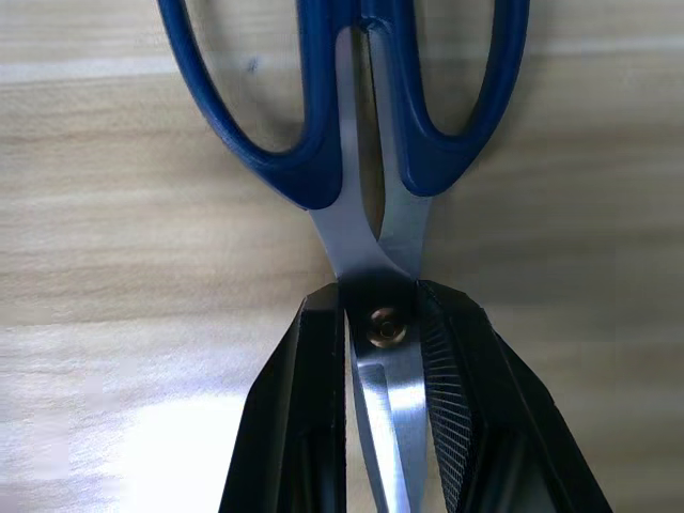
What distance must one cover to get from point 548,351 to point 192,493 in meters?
0.106

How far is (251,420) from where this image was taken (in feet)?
0.207

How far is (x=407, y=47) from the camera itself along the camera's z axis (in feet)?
0.295

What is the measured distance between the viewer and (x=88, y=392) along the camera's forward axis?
0.111 meters

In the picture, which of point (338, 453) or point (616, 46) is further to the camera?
point (616, 46)

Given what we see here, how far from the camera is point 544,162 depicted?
4.29 inches

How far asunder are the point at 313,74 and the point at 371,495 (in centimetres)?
10.7

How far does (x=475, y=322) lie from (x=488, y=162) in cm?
4.8

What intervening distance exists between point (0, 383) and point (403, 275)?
0.109 meters

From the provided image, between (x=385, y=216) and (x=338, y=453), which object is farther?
(x=385, y=216)

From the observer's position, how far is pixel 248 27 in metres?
0.099

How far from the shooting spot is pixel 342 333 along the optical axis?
7.7 centimetres

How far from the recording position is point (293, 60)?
0.101m

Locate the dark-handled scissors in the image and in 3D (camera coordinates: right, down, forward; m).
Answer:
[369, 118], at (0.006, -0.032, 0.095)

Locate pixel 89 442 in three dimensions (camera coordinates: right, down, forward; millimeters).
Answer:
(-68, 50, 113)

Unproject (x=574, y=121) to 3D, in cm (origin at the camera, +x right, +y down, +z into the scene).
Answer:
(6.2, -3.7, 11.0)

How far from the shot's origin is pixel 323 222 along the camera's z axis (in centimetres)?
9.6
